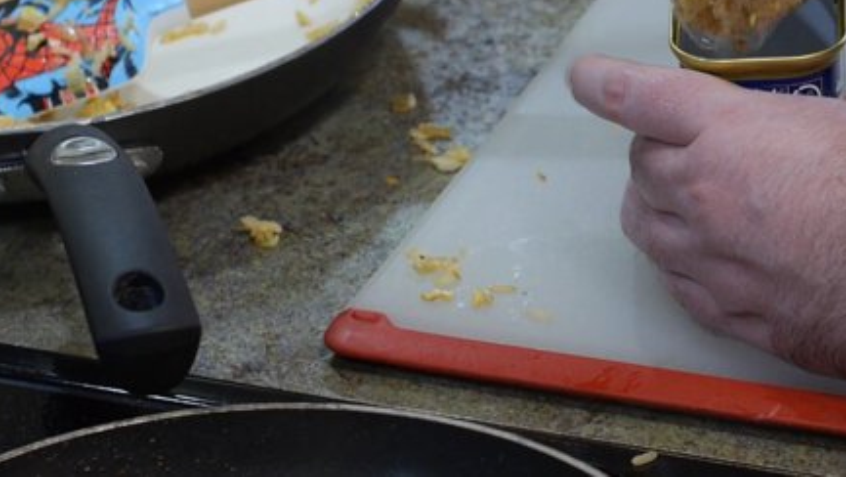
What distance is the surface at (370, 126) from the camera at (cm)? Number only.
114.4
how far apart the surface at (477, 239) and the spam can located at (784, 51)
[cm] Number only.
12.7
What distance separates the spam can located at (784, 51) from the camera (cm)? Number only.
104.9
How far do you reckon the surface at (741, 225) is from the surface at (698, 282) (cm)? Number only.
4.0
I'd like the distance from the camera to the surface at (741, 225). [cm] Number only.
99.9
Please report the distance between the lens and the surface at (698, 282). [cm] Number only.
103.0
